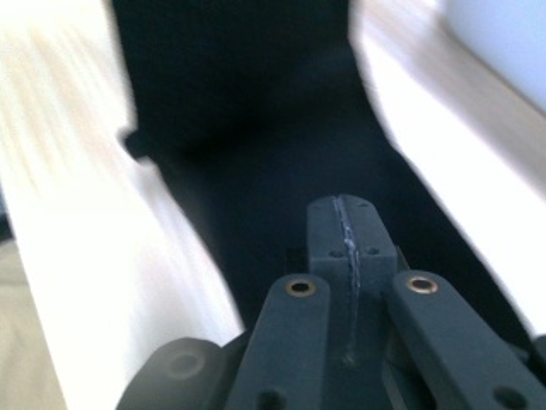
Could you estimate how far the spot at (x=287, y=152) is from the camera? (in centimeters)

~14.4 centimeters

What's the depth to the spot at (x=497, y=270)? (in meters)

~0.126 meters

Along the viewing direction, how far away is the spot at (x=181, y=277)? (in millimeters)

~148 millimeters

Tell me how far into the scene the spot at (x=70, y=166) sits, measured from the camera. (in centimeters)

~18.0 centimeters

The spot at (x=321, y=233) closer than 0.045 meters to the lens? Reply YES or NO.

NO

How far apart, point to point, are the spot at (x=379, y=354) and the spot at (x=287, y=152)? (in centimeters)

~9.1 centimeters

